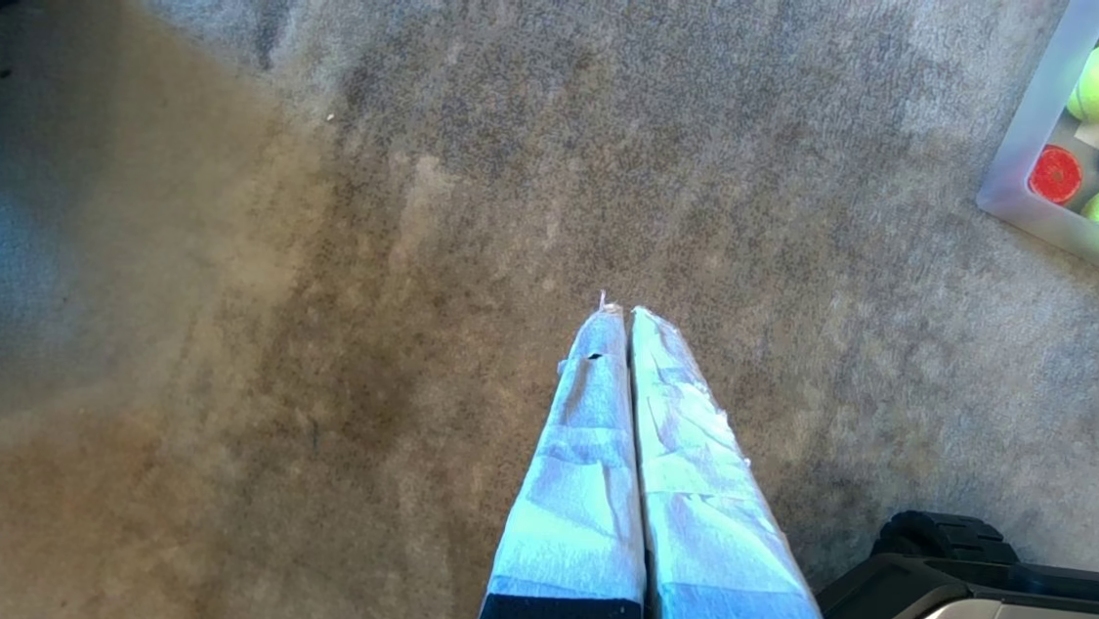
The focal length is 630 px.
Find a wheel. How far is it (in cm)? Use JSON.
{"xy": [922, 534], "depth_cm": 52.6}
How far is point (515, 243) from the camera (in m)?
0.572
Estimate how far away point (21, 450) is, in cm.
56.6
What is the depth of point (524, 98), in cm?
56.9
